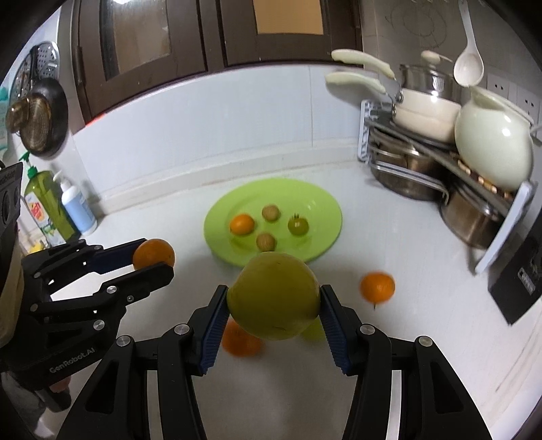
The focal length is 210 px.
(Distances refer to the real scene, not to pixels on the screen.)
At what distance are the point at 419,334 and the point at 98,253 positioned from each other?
32.6 cm

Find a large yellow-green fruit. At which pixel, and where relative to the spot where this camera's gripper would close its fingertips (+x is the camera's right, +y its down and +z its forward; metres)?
(274, 297), offset (-0.001, -0.006, -0.035)

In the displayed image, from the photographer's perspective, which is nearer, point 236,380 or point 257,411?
point 257,411

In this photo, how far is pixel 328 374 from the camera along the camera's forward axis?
0.169m

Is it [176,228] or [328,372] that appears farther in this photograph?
[176,228]

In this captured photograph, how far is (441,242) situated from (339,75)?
0.377 meters

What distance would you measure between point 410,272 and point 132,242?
0.325m

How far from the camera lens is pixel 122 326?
0.705ft

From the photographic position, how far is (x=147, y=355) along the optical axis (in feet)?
0.198

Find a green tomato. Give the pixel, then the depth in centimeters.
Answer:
(298, 226), 29.6 centimeters

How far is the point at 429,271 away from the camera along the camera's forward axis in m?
0.239

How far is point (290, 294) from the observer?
95 mm

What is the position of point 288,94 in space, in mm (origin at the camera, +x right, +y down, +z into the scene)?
(31, -298, 381)

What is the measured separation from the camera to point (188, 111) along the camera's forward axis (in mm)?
360

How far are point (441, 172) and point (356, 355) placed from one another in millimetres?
414

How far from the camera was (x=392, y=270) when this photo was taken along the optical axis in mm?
252

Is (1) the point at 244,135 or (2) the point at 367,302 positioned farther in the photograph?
(1) the point at 244,135

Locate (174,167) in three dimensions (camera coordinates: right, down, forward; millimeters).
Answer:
(-234, -155, 436)

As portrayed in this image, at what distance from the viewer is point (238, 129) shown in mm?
416
